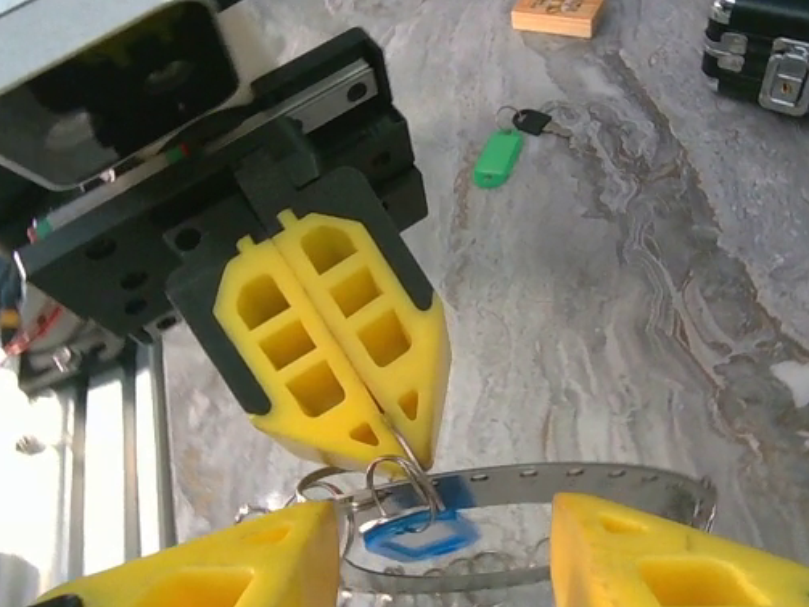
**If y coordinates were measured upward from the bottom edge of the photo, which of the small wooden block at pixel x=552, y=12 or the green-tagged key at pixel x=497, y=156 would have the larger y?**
the small wooden block

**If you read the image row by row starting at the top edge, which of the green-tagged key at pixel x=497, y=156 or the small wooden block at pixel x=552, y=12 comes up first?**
the small wooden block

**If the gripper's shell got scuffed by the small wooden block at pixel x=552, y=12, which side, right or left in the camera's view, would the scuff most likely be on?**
right

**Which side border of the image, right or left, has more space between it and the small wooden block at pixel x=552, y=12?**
left

